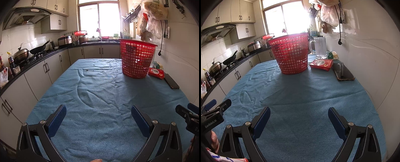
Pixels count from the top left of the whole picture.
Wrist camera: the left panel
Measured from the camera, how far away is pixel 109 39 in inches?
66.32

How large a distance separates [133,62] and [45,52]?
54.12 inches

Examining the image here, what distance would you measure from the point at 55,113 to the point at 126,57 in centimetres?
33.9

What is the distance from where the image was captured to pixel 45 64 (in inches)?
33.49

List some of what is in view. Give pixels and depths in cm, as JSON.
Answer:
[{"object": "tabletop", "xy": [99, 94], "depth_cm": 26.8}]

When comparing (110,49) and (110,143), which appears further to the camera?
(110,49)

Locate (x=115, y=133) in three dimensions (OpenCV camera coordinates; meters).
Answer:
(0.038, 0.118, 0.149)

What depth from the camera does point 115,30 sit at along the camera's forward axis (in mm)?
1610

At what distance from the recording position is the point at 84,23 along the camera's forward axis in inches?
61.93

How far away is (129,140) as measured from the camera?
126mm

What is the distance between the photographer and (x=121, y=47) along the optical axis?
0.32 meters

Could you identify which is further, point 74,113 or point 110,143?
point 74,113

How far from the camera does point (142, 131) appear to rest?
6.4cm

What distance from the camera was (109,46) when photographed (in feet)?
4.40

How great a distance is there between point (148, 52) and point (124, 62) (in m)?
0.13

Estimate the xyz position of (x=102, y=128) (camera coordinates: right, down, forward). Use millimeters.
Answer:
(9, 110, 163)

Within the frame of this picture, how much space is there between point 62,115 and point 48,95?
229 millimetres

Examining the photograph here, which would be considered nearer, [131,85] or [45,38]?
[131,85]
